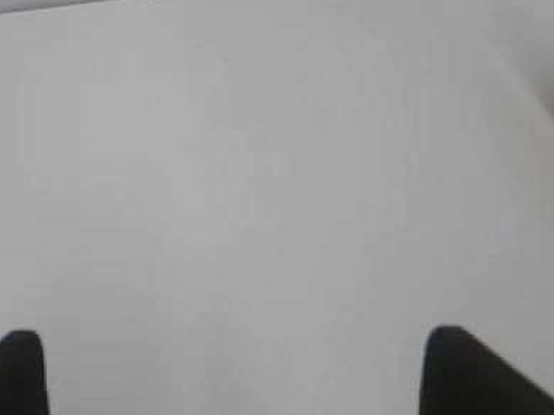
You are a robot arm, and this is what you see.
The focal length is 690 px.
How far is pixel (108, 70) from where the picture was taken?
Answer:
57.2cm.
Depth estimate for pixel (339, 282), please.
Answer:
42.2cm.
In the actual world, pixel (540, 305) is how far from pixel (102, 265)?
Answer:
25.8cm.
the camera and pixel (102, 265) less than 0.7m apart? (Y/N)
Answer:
Y.
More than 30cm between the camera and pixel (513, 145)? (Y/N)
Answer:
Y.
